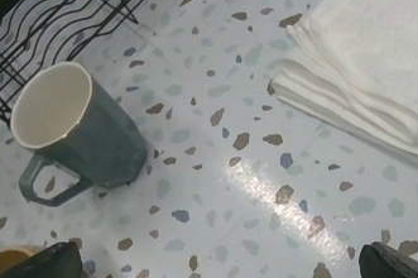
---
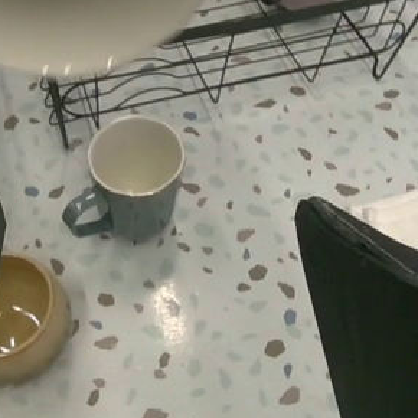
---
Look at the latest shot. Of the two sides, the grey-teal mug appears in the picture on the left.
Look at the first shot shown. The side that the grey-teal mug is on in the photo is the left.
